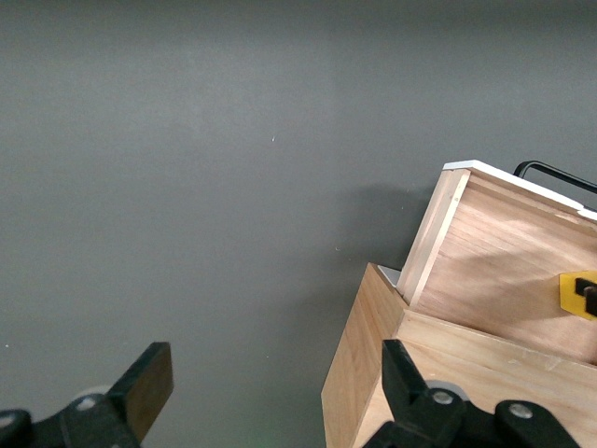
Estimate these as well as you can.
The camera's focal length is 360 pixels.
Operator: Estimate how far the drawer at (504,271) lies from point (353,252) in the physical scene. Roughly is fine. Don't use digits.
Robot: Nine inches.
Operator: How far would I have to move to get from point (294,153) to point (543,223) in a straight line? Roughly is fine. Don't use digits.
Robot: Fourteen inches.
Operator: Depth reading at point (126,367)? Roughly is fine. Don't use digits.
Robot: Twenty-five inches.
Operator: Does the drawer at (504,271) appear deeper in the image than point (241,330)? Reply YES or NO.
Robot: NO.
Operator: how much farther is point (353,252) compared to point (484,221)
Roughly is fine. Don't use digits.
Robot: Five inches.
